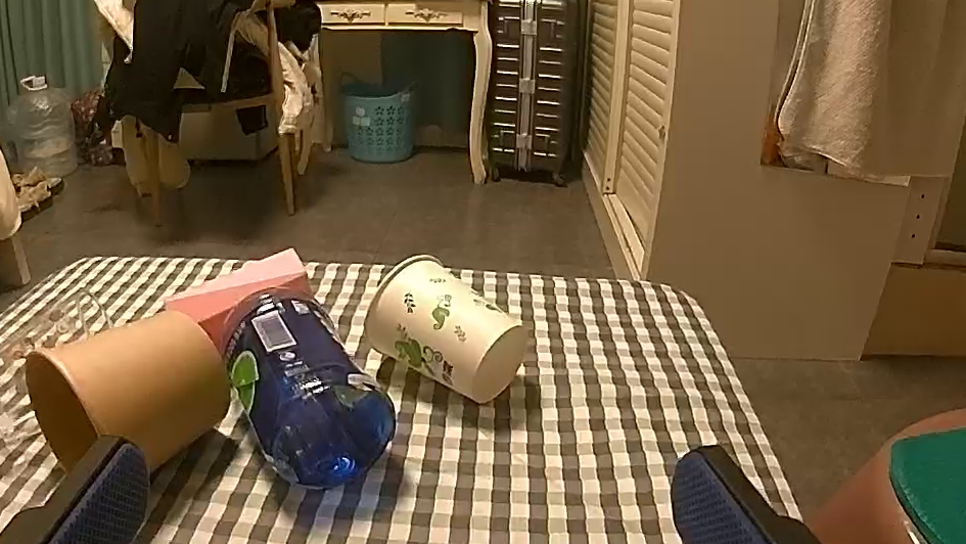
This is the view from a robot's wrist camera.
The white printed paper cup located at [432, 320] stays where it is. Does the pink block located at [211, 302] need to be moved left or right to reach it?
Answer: right
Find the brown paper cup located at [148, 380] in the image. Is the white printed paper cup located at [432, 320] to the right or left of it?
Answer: right
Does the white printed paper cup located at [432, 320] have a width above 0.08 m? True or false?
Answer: false
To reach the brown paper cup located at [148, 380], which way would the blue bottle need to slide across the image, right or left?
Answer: left
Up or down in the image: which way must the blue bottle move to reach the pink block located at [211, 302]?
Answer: up
